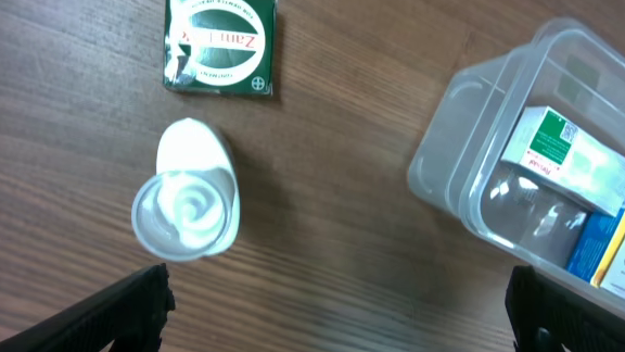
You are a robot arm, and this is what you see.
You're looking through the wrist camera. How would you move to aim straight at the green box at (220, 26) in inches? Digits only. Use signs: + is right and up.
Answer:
[-2.8, 2.0]
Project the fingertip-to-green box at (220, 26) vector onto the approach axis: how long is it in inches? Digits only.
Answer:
6.0
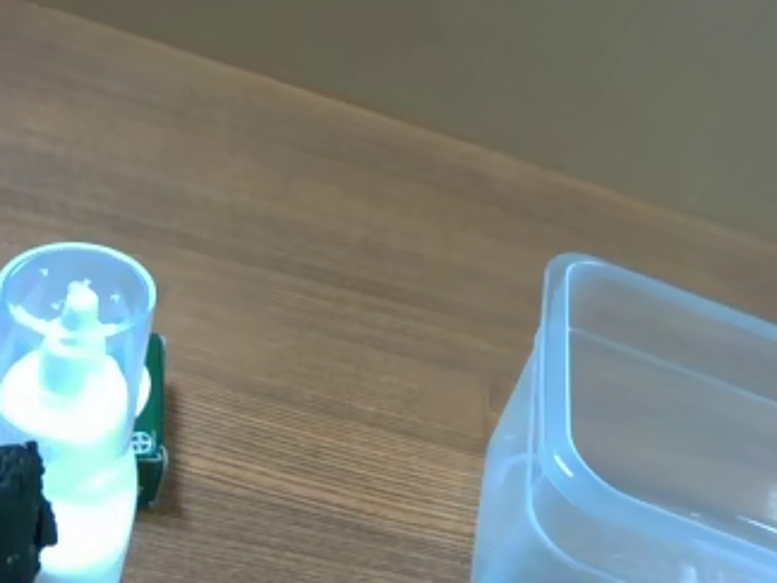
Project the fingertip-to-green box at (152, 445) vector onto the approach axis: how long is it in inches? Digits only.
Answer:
5.1
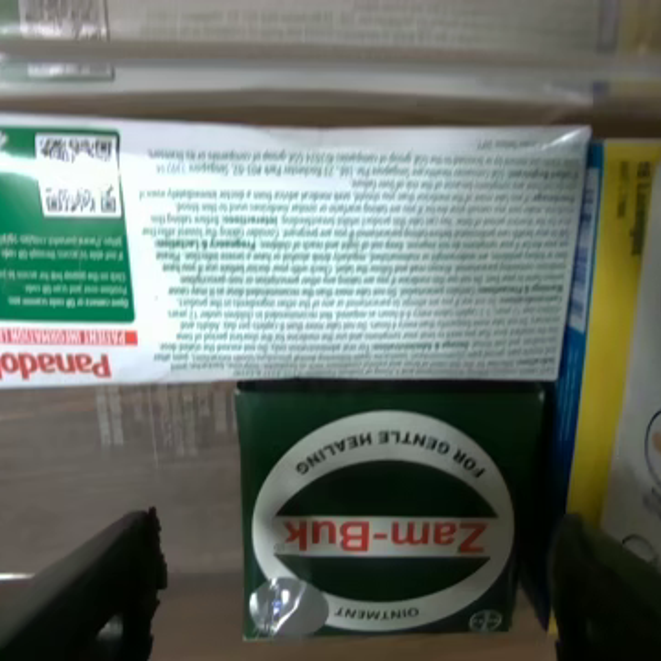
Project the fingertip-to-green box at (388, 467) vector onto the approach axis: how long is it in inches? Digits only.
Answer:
1.1
